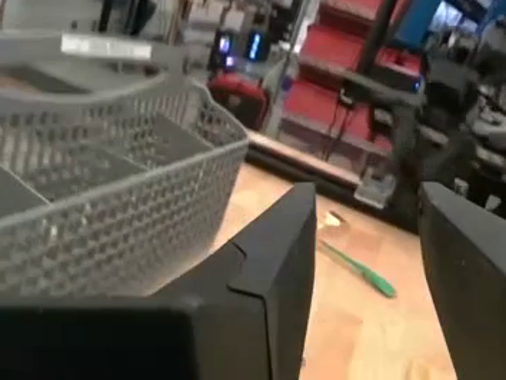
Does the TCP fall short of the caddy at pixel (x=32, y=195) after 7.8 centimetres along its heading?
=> Yes
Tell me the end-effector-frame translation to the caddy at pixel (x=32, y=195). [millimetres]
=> You'd move 182 millimetres left, 75 millimetres down and 146 millimetres forward.
